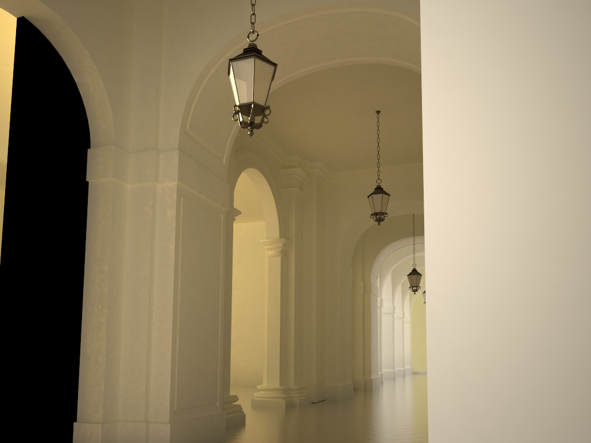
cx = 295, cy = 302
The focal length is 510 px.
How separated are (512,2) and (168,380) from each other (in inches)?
236

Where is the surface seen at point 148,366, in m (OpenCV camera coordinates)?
(-1.90, 0.83, 6.52)

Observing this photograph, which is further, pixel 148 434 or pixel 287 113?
pixel 287 113

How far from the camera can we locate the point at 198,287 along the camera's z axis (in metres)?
7.18

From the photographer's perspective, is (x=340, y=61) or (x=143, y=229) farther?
(x=340, y=61)

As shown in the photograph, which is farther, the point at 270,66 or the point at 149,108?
the point at 149,108

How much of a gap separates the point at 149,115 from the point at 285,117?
510cm

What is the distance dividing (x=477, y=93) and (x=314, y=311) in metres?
12.7

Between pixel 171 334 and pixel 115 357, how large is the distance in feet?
2.59

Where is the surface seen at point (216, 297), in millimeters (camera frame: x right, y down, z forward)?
(-1201, -63, 7648)

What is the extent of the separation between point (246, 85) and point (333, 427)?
6247 millimetres

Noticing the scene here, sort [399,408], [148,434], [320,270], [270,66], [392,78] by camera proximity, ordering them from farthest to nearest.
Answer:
[320,270] → [399,408] → [392,78] → [148,434] → [270,66]

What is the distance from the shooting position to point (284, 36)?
6.86 meters

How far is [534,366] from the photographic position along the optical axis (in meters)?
1.00

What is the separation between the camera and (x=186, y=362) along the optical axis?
6827 mm

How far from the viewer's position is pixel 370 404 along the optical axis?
43.4 feet

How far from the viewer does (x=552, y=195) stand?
1.02 metres

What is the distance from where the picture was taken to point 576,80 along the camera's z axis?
1.02 metres

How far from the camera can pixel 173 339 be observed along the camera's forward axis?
6.54m

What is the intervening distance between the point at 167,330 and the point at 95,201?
195 centimetres

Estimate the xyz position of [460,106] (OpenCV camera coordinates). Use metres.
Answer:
(0.36, -0.42, 1.10)

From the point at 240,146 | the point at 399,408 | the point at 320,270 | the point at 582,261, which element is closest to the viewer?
the point at 582,261

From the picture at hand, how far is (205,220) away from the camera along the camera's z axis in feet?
24.3
